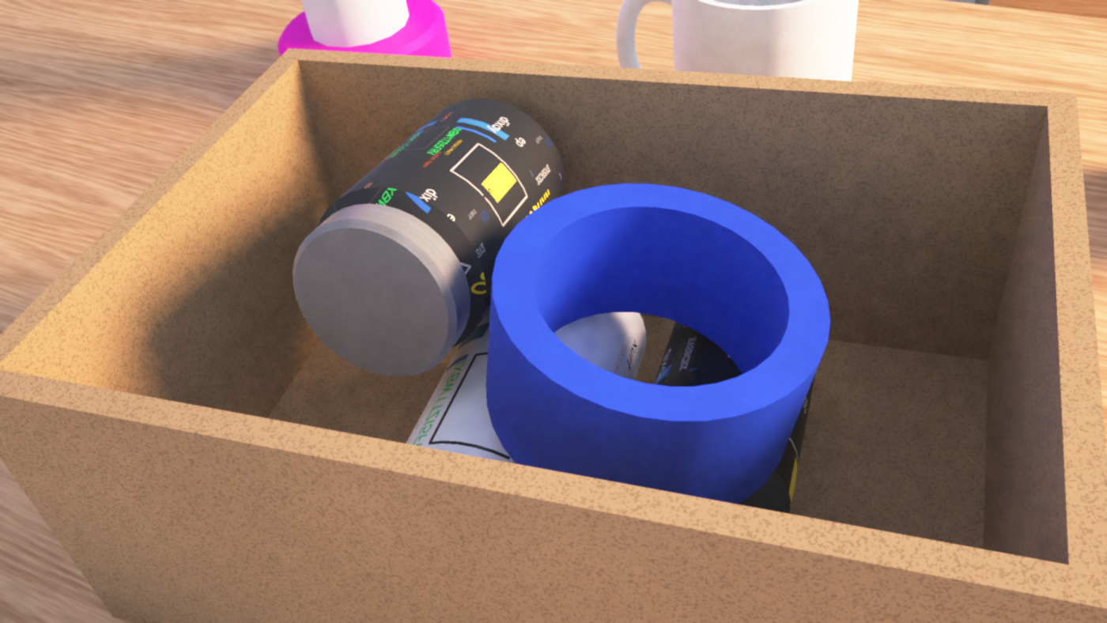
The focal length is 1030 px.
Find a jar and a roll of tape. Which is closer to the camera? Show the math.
Jar: at (425, 237), depth ≈ 31.4 cm
Roll of tape: at (674, 278), depth ≈ 35.1 cm
Compare the depths: 31.4 < 35.1
Closer to the camera: jar
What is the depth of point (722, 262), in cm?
33.6
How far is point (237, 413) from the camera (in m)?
0.27
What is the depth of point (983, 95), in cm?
34.7
